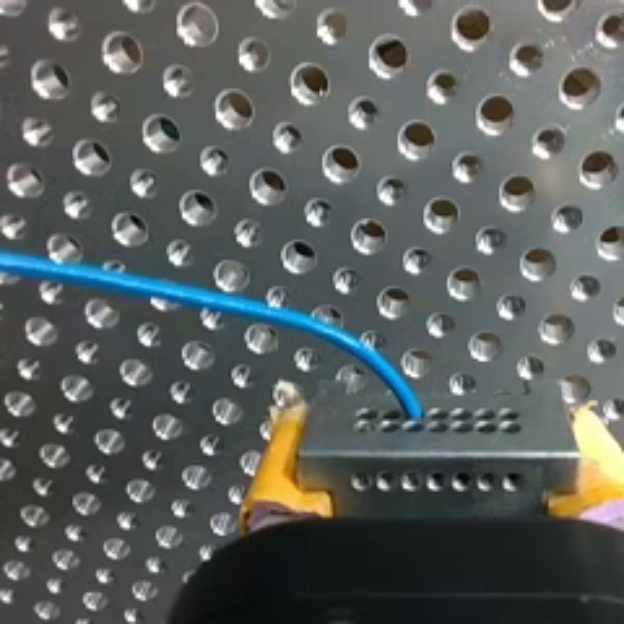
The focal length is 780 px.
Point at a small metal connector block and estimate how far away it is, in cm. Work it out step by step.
Position in the image: (471, 461)
Edge pixels: (300, 451), (578, 451)
Size in pixels = 578 − 300 = 278 px
True size ≈ 4.0 cm
Depth = focal length × true size / size in pixels = 780 × 4.0 / 278 = 11.2 cm
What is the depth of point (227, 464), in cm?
24.3
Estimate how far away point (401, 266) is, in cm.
20.7
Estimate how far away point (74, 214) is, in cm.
20.7
